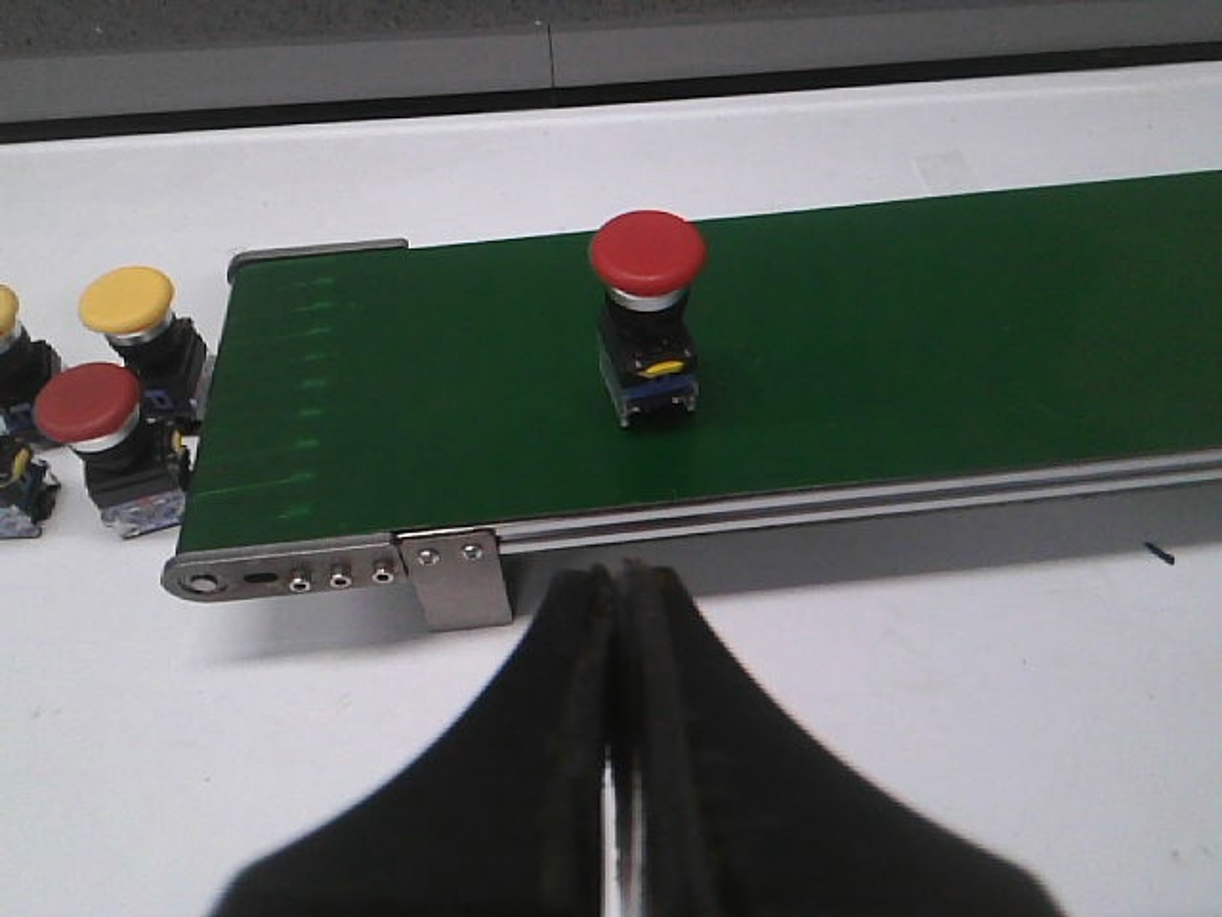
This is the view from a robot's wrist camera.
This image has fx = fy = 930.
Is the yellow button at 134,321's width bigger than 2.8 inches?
nope
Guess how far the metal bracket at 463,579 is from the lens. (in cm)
Estimated at 35.0 centimetres.
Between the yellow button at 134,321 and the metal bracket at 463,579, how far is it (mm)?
177 millimetres or so.
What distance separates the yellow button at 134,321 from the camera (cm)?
About 38.9 centimetres.
